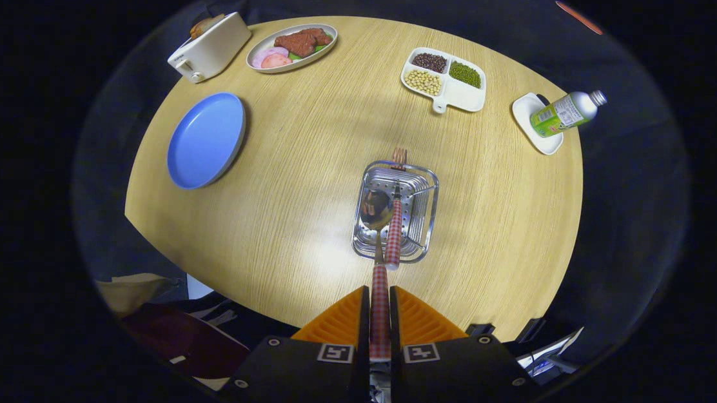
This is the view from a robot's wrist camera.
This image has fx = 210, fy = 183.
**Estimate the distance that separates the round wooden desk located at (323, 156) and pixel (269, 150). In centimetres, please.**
approx. 8.9cm

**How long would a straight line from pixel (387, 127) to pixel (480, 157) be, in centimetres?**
approx. 15.8cm

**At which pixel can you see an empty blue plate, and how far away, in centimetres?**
(206, 140), 30.0cm

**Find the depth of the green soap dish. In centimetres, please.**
The camera can't see the green soap dish from here.

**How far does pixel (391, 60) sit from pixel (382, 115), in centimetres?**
approx. 15.3cm

